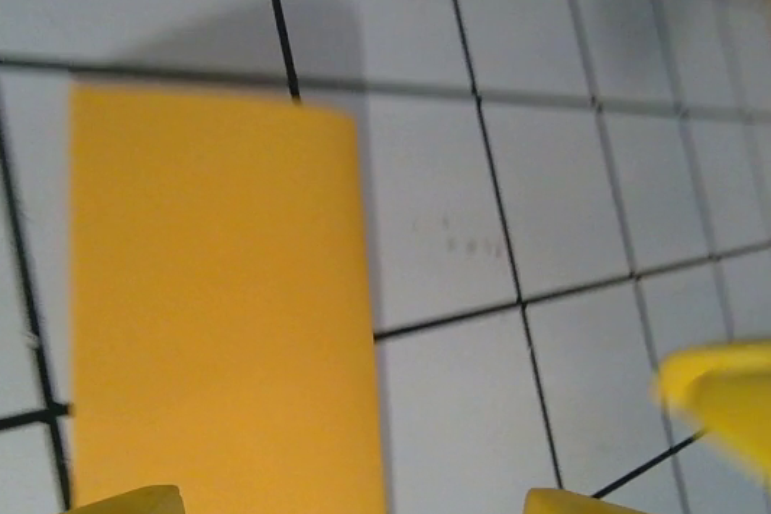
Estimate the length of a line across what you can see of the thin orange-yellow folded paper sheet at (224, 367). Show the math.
Actual size ≈ 10.3 cm
Edge pixels: (72, 371), (374, 365)
Size in pixels = √((374 - 72)² + (371 - 365)²) = 302 px
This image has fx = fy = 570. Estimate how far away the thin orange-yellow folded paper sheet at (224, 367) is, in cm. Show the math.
Depth = focal length · actual size / size in pixels = 570 · 10.3 / 302 = 19.4 cm
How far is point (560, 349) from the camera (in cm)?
27.8
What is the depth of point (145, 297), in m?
0.17
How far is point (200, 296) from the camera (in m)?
0.18
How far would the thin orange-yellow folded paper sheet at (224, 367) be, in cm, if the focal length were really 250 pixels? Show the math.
Depth = focal length · actual size / size in pixels = 250 · 10.3 / 302 = 8.5 cm
